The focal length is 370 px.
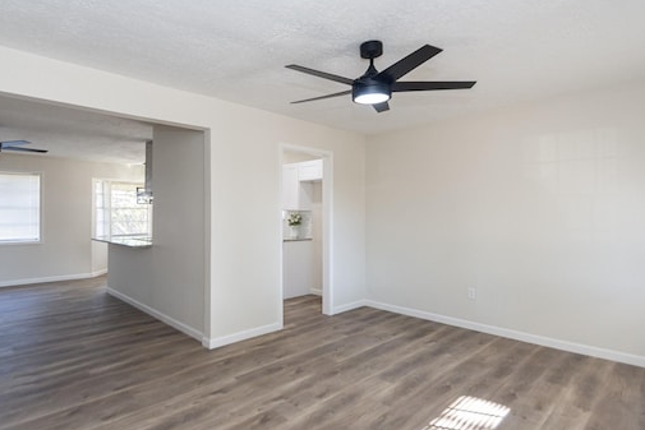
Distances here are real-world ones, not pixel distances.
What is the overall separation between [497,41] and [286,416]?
2950 mm

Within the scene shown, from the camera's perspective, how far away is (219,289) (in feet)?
12.6

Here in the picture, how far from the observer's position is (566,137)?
3883mm

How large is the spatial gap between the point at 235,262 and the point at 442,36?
283cm

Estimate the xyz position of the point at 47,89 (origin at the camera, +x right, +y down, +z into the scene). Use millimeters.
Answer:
(-2109, -960, 2683)

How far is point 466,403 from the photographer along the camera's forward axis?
280cm

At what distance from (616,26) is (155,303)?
523cm

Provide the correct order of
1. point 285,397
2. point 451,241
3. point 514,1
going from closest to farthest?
point 514,1 → point 285,397 → point 451,241

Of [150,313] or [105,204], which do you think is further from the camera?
[105,204]

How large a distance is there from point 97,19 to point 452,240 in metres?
4.18

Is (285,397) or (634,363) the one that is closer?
(285,397)

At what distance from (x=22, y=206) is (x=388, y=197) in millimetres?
6844

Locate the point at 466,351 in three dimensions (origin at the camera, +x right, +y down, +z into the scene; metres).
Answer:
(1.41, 1.35, 3.84)

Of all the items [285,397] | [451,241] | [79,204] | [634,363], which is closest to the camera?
[285,397]

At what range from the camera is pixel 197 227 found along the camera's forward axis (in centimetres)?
399

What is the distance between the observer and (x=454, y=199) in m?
4.69

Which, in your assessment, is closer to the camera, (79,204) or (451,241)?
(451,241)

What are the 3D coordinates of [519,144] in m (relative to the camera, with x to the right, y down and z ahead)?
(2.10, -0.76, 4.18)

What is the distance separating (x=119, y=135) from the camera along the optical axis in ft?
17.2

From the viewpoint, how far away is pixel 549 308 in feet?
13.2

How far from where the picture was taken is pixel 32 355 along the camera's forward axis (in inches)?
134

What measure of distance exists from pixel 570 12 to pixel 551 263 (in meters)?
2.55

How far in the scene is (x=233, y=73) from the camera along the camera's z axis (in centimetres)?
311
